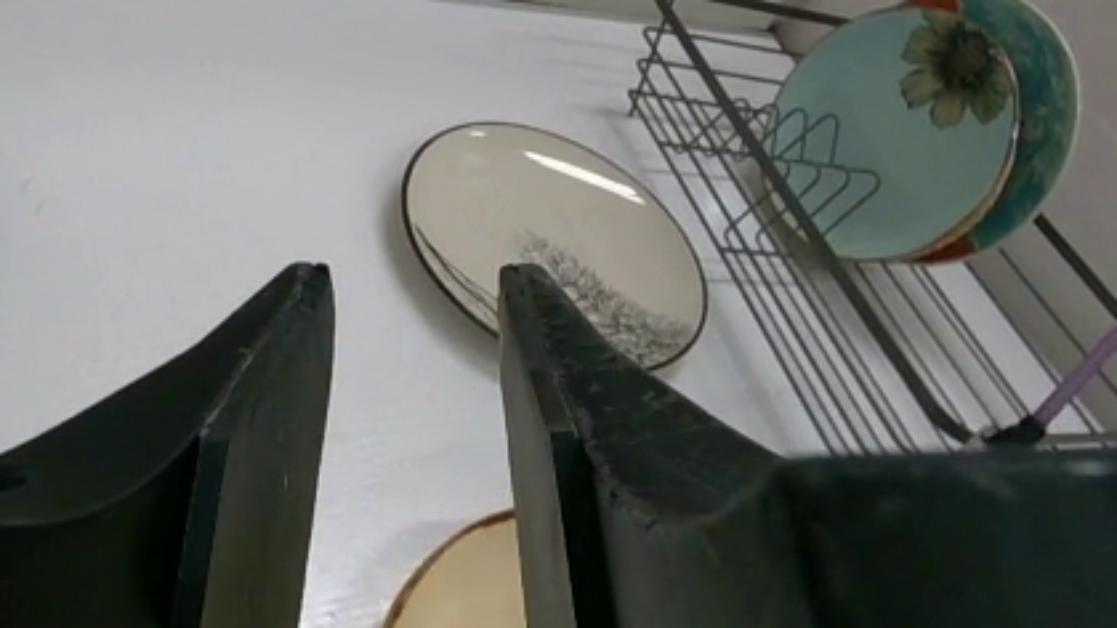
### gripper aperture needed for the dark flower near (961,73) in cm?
about 8 cm

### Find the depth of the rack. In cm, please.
about 60 cm

